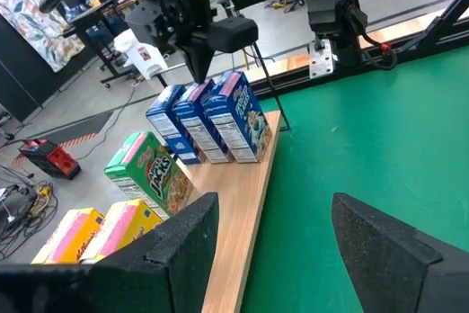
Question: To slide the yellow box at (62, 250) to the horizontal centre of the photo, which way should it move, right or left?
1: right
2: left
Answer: 1

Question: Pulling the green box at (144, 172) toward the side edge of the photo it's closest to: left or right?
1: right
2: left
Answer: 2

